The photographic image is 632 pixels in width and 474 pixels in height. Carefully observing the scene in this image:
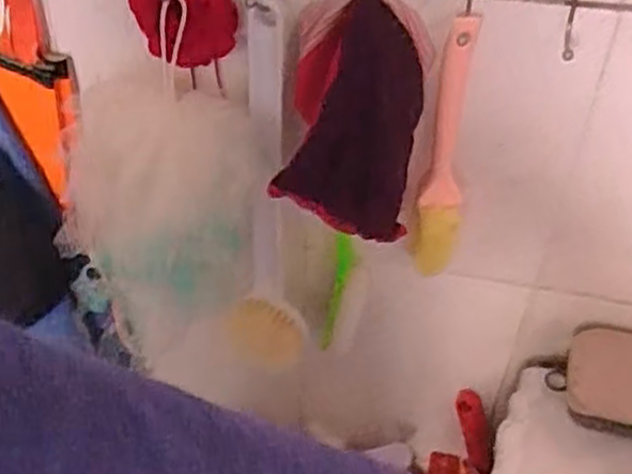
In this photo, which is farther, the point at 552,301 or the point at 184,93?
the point at 552,301

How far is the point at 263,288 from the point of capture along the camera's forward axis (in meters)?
0.669

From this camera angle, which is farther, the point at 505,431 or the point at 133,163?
the point at 505,431

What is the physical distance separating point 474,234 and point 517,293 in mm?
109

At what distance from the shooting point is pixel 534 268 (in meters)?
0.647

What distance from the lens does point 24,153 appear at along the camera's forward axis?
2.152 ft

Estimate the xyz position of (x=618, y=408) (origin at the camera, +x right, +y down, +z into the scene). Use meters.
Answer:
(0.245, 0.138, 0.650)

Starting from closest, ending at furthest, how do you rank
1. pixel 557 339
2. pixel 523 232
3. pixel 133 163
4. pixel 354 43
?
pixel 354 43 → pixel 133 163 → pixel 523 232 → pixel 557 339

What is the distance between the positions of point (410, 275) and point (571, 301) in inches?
5.30

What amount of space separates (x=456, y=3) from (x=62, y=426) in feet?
1.302

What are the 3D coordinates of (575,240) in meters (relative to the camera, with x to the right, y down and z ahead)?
(0.203, 0.002, 0.625)

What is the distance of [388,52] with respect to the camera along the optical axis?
502mm

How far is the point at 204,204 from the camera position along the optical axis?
55.2 cm

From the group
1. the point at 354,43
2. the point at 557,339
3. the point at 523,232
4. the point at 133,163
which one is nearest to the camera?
the point at 354,43

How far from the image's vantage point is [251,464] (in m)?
0.209

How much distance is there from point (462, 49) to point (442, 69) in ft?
0.064

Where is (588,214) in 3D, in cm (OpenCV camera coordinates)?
(20.7, -1.7, 60.7)

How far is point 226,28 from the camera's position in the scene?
0.516 metres

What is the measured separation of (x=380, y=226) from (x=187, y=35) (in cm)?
18.5

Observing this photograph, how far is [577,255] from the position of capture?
0.635m

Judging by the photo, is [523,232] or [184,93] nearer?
[184,93]

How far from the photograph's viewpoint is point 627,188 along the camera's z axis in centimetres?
58.5

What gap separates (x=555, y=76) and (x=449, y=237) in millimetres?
136
